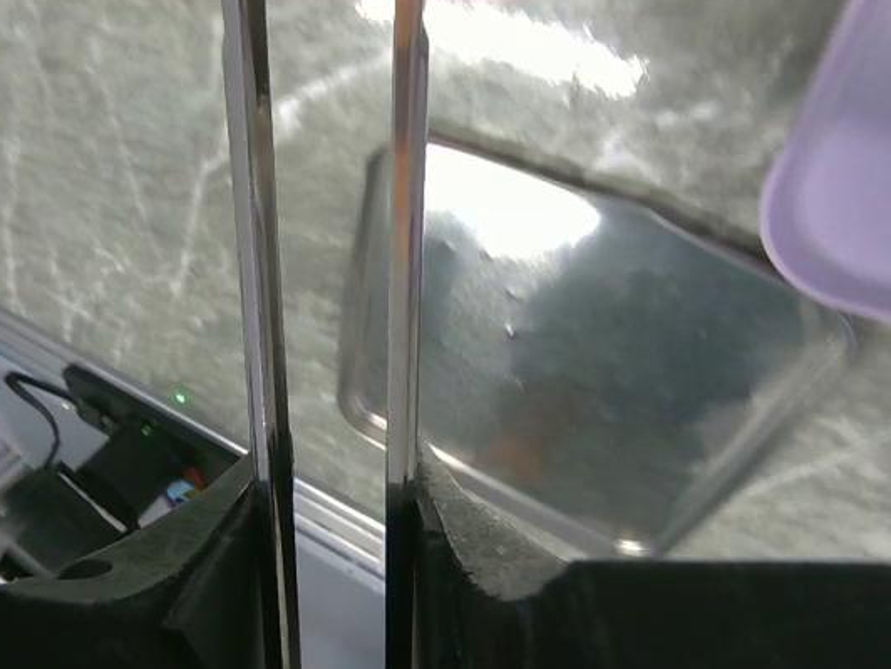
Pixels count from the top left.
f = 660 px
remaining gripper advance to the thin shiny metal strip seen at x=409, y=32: 0.6 cm
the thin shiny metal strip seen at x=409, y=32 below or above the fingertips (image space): above
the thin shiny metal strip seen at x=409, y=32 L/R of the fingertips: right
